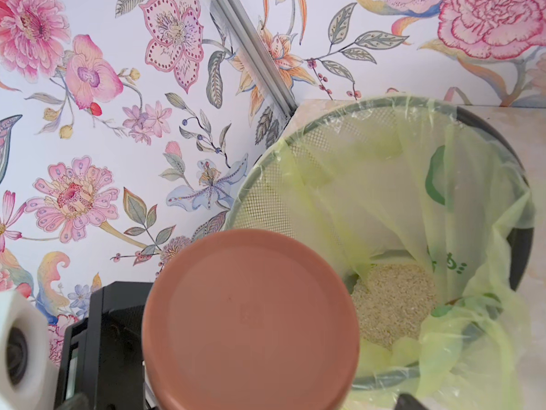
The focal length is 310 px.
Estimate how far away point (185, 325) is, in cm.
10.6
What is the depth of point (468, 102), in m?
0.496
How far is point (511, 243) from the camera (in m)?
0.171
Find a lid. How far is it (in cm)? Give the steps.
Position in the image: (251, 330)
Opposite edges: (142, 347), (358, 347)
Span in the image = 358 - 142 = 216 px
True span: about 7.1 cm
Distance from the camera = focal length * true span / span in the image = 310 * 7.1 / 216 = 10.2 cm
